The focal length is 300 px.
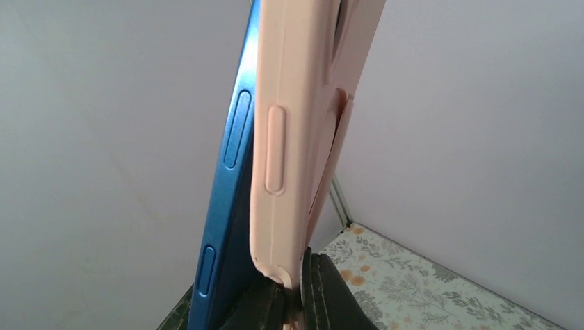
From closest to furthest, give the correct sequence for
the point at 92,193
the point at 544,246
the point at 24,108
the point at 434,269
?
the point at 544,246 < the point at 24,108 < the point at 92,193 < the point at 434,269

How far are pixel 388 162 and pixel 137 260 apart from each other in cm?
59.3

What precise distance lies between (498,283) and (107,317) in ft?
2.660

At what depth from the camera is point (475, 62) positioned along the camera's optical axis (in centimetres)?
37.1

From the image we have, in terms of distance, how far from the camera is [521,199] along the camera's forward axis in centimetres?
41.7

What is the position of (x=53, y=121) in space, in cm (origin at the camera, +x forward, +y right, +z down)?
(54.2, -43.7, -7.9)

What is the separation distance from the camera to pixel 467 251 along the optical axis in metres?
0.567

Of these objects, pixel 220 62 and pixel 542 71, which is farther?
pixel 220 62

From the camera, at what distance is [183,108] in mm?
649

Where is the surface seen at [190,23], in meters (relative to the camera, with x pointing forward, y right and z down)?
(0.622, -0.213, -0.295)

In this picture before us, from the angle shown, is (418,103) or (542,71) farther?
(418,103)

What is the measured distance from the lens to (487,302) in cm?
54.5

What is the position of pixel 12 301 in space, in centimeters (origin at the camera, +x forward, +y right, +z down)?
(56.8, -53.7, 26.1)

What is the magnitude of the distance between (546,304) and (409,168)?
0.306 m

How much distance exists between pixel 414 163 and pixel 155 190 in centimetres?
54.1

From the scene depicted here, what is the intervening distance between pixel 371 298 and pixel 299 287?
0.652 meters

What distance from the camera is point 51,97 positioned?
21.03 inches

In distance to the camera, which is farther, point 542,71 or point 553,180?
point 553,180

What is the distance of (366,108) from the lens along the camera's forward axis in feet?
1.945

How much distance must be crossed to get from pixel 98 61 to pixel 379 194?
0.655 metres

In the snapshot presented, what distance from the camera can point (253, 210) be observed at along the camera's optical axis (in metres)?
0.067

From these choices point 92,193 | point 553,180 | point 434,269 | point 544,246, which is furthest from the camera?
point 434,269

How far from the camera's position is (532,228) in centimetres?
42.6
